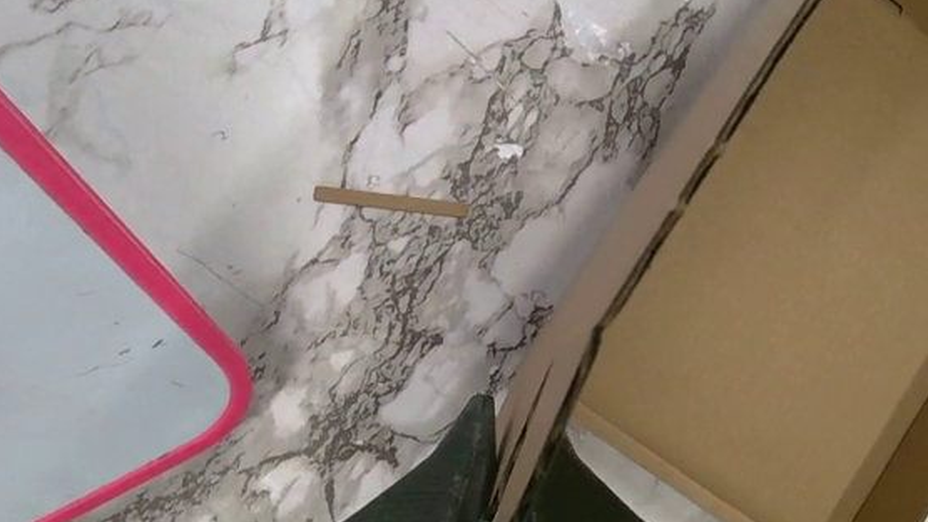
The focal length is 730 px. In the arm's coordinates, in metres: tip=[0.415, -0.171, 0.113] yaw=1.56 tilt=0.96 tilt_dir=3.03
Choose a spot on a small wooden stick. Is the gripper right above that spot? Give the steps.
Small wooden stick: at (325, 194)
Going straight down, the gripper lands at: (481, 399)
Offset right in the picture ≈ -0.051 m
Offset up in the picture ≈ 0.066 m
Picture right, in the arm's axes = (cos(yaw), sin(yaw)) = (cos(1.56), sin(1.56)) = (0.011, 1.000)
Picture up, in the arm's axes = (-sin(yaw), cos(yaw)) = (-1.000, 0.011)
Move = offset right × picture right + offset up × picture up = -0.051 × (0.011, 1.000) + 0.066 × (-1.000, 0.011) = (-0.067, -0.050) m
Target = tip + move = (0.415, -0.171) + (-0.067, -0.050) = (0.348, -0.221) m
Length of the move = √((-0.067)² + (-0.050)²) = 0.084 m
Lined up (within 0.02 m)? 0.084 ≥ 0.02, so no
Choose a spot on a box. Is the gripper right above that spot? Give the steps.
Box: at (788, 332)
Going straight down, the gripper lands at: (481, 399)
Offset right in the picture ≈ 0.109 m
Offset up in the picture ≈ 0.023 m
Picture right, in the arm's axes = (cos(yaw), sin(yaw)) = (cos(1.56), sin(1.56)) = (0.011, 1.000)
Picture up, in the arm's axes = (-sin(yaw), cos(yaw)) = (-1.000, 0.011)
Move = offset right × picture right + offset up × picture up = 0.109 × (0.011, 1.000) + 0.023 × (-1.000, 0.011) = (-0.022, 0.109) m
Target = tip + move = (0.415, -0.171) + (-0.022, 0.109) = (0.393, -0.062) m
Length of the move = √((-0.022)² + 0.109²) = 0.111 m
Lined up (within 0.02 m)? 0.111 ≥ 0.02, so no
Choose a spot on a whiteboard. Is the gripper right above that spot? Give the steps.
Whiteboard: at (25, 377)
Going straight down, the gripper lands at: (481, 399)
Offset right in the picture ≈ -0.106 m
Offset up in the picture ≈ 0.007 m
Picture right, in the arm's axes = (cos(yaw), sin(yaw)) = (cos(1.56), sin(1.56)) = (0.011, 1.000)
Picture up, in the arm's axes = (-sin(yaw), cos(yaw)) = (-1.000, 0.011)
Move = offset right × picture right + offset up × picture up = -0.106 × (0.011, 1.000) + 0.007 × (-1.000, 0.011) = (-0.008, -0.106) m
Target = tip + move = (0.415, -0.171) + (-0.008, -0.106) = (0.407, -0.277) m
Length of the move = √((-0.008)² + (-0.106)²) = 0.106 m
Lined up (within 0.02 m)? 0.106 ≥ 0.02, so no
